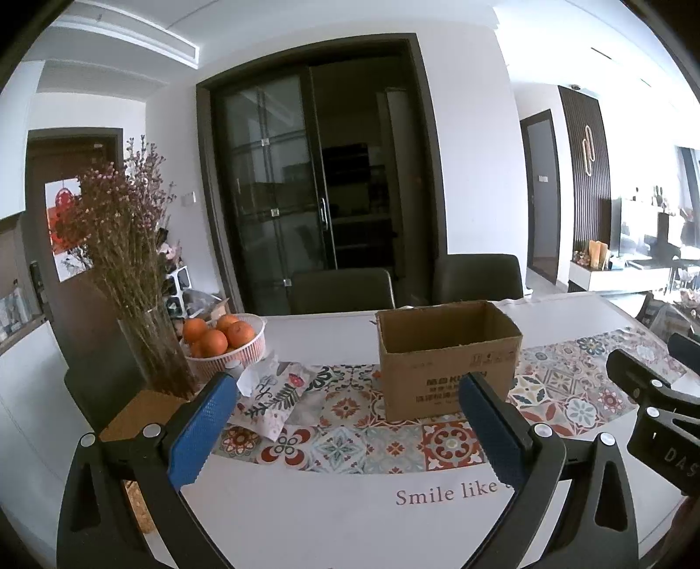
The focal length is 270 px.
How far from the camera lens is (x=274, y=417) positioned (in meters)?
0.425

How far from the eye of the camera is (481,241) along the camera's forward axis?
1532mm

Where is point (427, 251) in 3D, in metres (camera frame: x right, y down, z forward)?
(0.564, -0.321, 1.812)

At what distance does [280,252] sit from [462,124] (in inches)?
58.55

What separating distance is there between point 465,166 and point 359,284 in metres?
1.092

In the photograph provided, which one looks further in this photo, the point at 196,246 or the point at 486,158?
the point at 196,246

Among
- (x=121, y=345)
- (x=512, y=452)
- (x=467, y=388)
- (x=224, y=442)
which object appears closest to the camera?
(x=512, y=452)

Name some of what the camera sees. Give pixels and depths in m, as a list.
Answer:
- open brown cardboard box (449, 357): 0.373 m
- floral tissue pouch (274, 396): 0.453 m

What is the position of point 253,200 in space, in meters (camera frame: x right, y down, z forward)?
(-0.654, -0.677, 1.715)

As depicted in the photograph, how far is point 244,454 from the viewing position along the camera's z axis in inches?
15.29

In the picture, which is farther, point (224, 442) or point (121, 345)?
point (121, 345)

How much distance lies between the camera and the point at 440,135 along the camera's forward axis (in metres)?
1.316

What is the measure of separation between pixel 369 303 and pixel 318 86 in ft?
5.242

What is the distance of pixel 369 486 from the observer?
319 millimetres

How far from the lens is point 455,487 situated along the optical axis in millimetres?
289

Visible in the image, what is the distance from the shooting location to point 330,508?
0.289 m

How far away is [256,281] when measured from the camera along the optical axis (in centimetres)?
194.7

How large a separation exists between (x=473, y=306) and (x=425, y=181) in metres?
1.408
